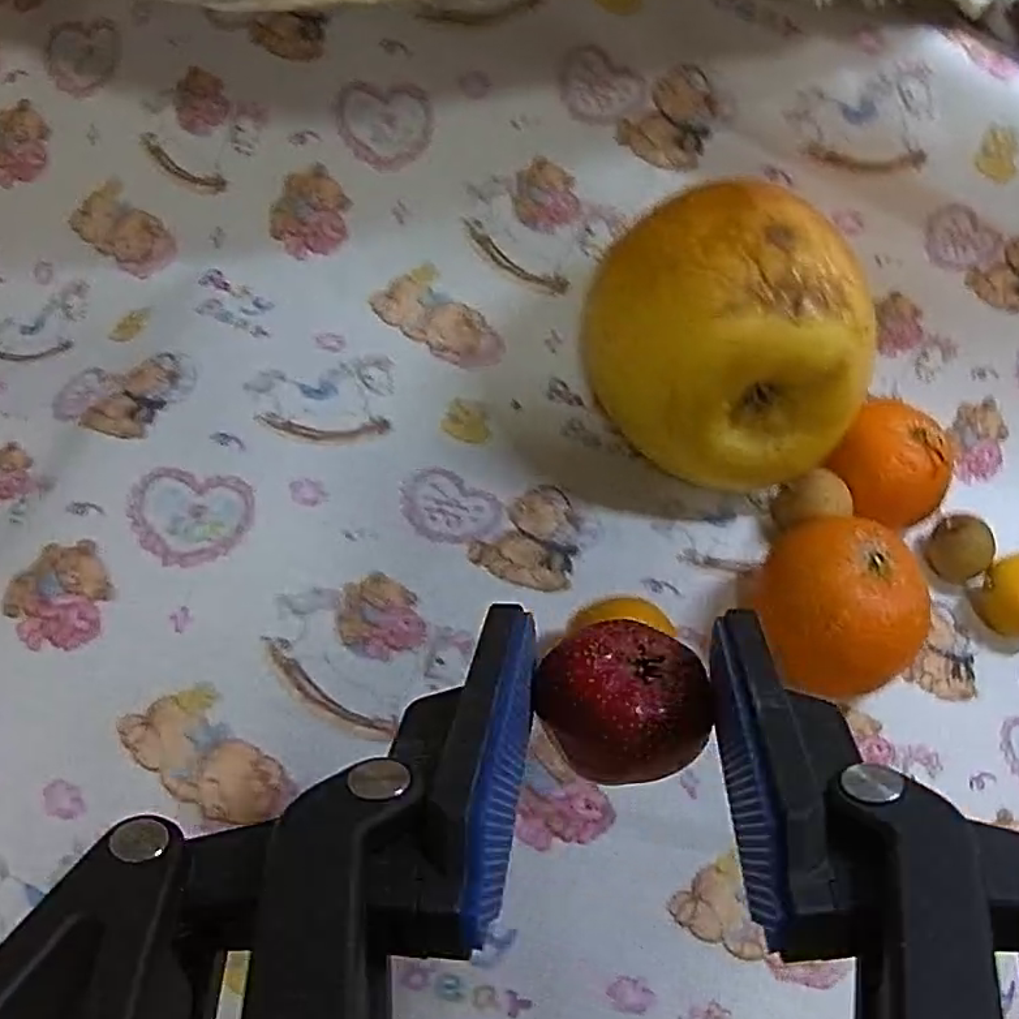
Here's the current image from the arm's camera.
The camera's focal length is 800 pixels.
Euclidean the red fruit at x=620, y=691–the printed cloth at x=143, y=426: 0.176 m
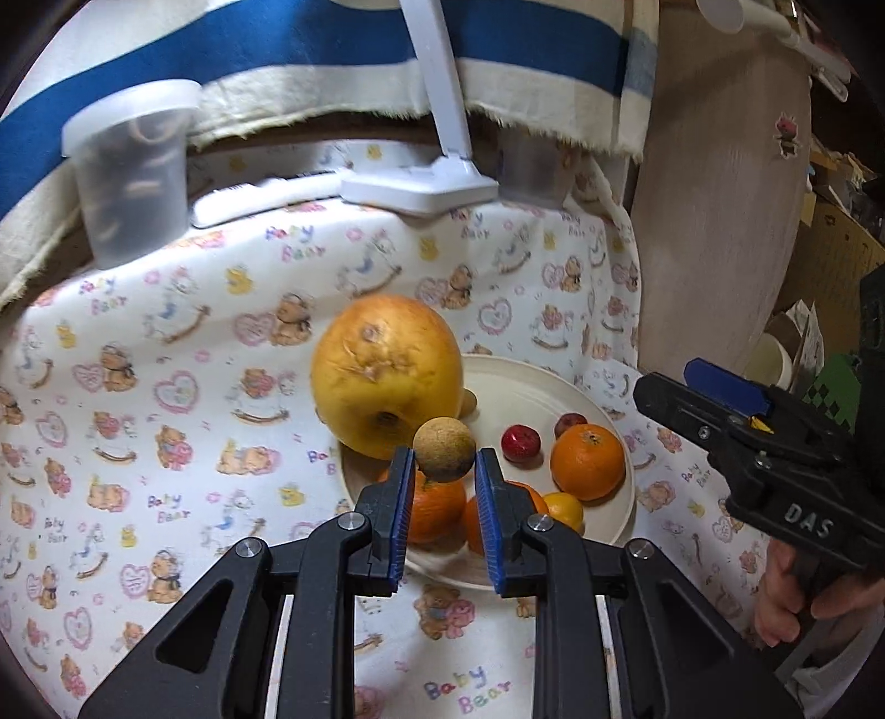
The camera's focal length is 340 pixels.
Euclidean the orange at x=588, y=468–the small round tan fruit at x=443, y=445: 0.114 m
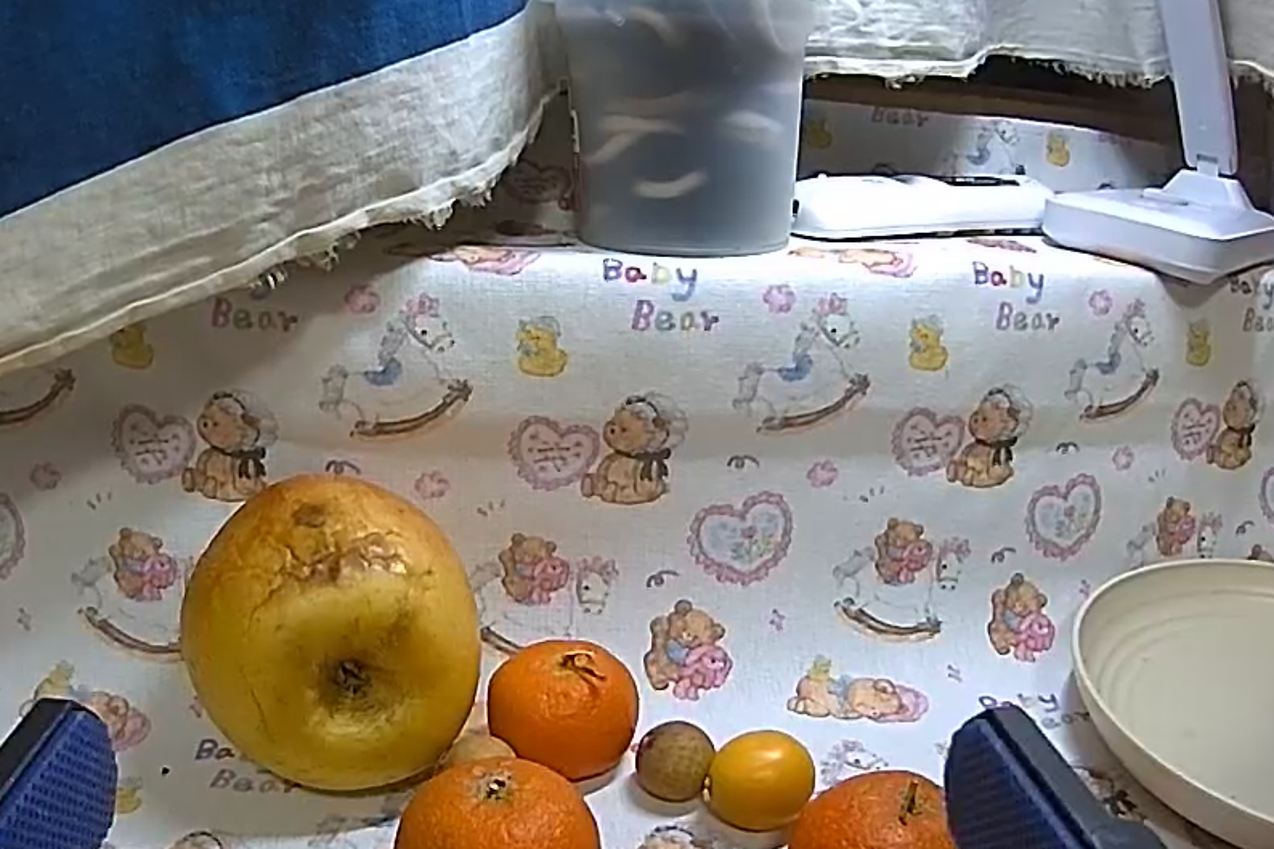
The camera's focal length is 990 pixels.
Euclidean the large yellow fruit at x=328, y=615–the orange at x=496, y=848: 0.074 m
